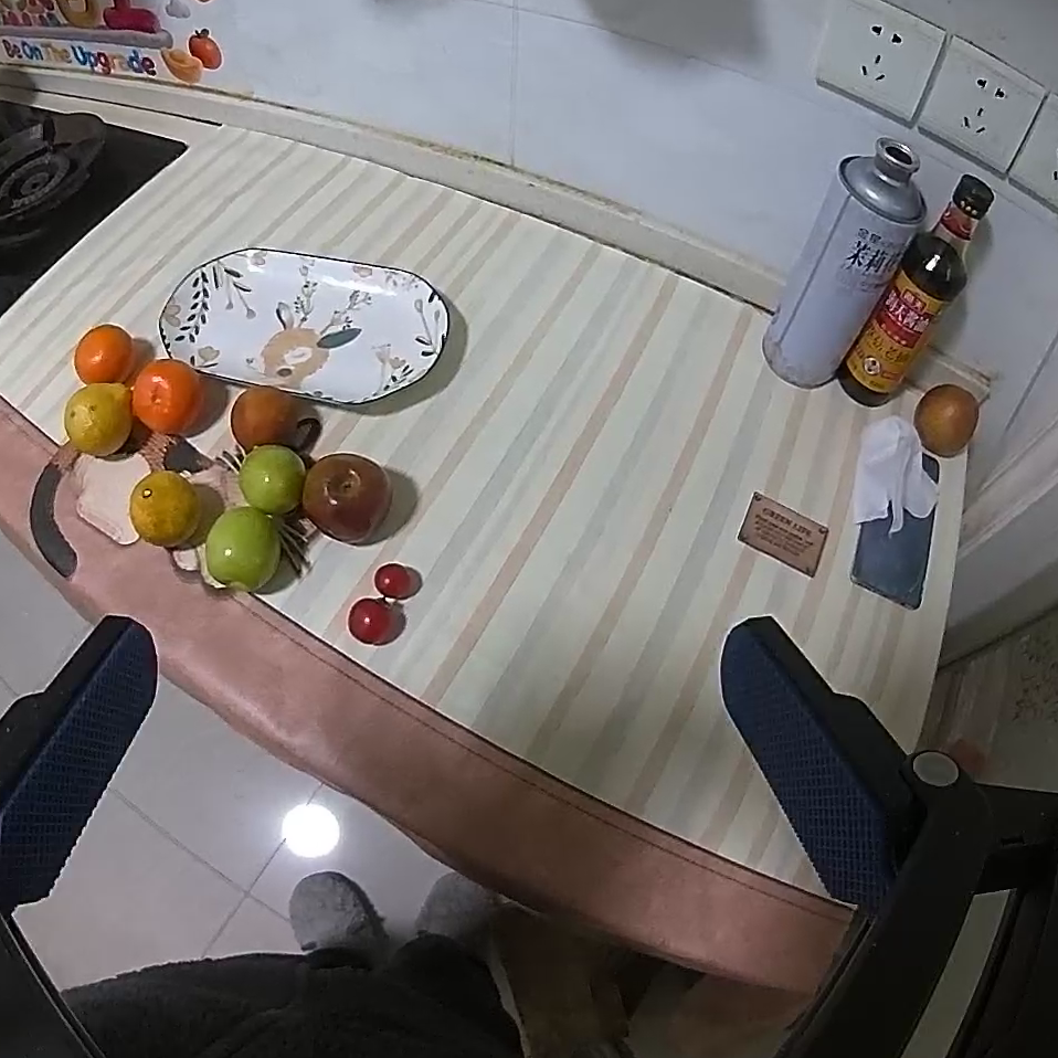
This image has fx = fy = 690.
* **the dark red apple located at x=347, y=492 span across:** 64 millimetres
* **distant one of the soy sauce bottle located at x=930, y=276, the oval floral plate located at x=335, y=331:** the oval floral plate
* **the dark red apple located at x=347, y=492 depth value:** 484 millimetres
